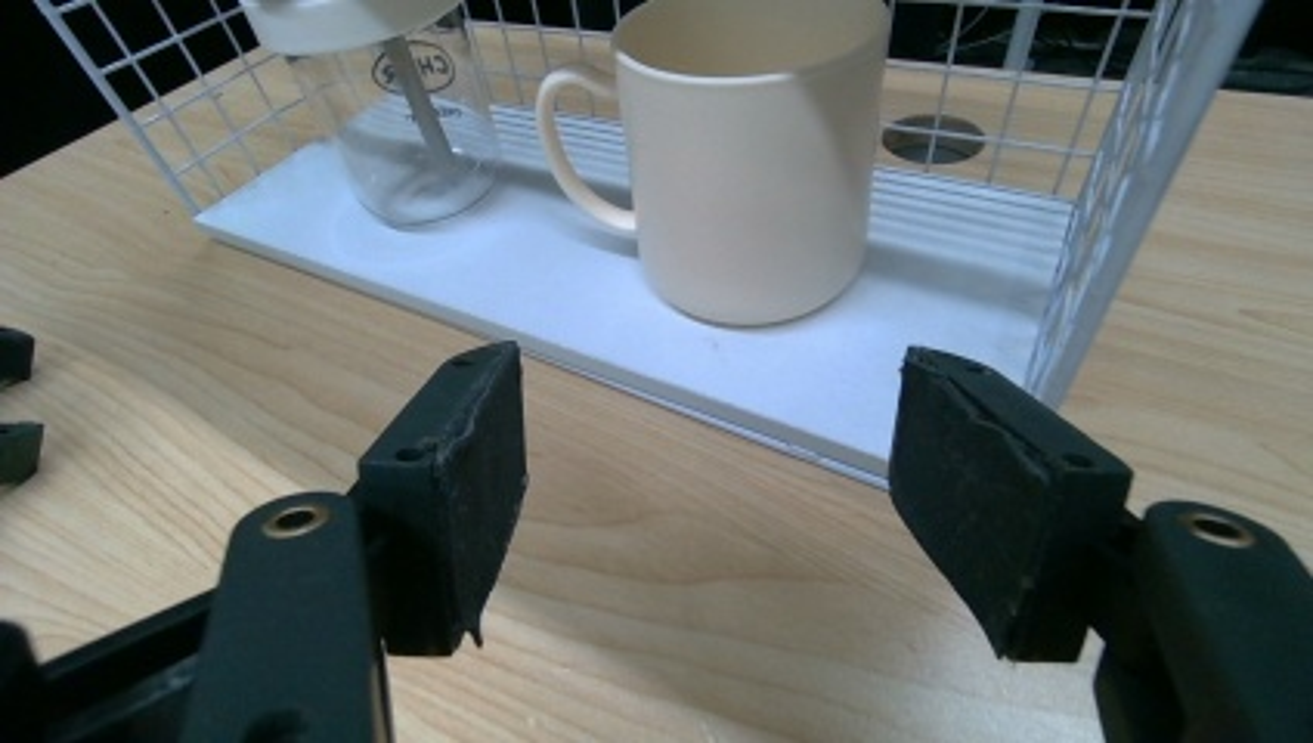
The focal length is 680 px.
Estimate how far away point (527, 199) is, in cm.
31.6
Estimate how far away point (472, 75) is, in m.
0.28
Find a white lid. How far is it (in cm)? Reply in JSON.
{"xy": [317, 32], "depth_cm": 23.5}
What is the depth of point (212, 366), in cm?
29.0
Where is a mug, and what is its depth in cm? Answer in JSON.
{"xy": [744, 82], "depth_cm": 17.4}
